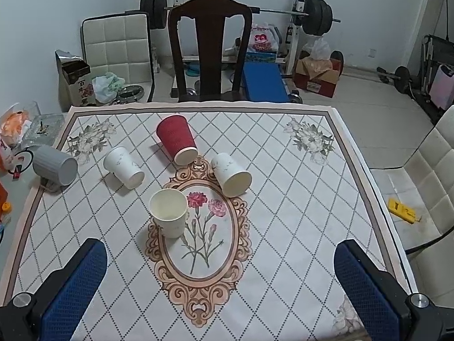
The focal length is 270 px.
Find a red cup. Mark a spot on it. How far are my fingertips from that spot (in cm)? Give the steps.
Where the fingertips would meet: at (222, 237), depth ≈ 12.9 cm
Red cup: at (177, 140), depth ≈ 65.4 cm
Forward = object depth - fingertip depth = 65.4 - 12.9 = 52.5 cm
Right of the fingertips ≈ -10.4 cm
Down from the fingertips ≈ -8.9 cm
Straight-line distance = √(forward² + right² + down²) = √(52.5² + (-10.4)² + (-8.9)²) = 54.3 cm
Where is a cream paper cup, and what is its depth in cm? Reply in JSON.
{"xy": [170, 213], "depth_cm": 50.6}
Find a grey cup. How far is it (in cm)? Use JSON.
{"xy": [55, 165], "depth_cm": 57.0}
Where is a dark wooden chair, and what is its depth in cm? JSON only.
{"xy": [208, 51], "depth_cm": 133.1}
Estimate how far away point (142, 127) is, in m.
0.782
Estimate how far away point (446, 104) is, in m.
2.012
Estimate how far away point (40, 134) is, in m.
0.737
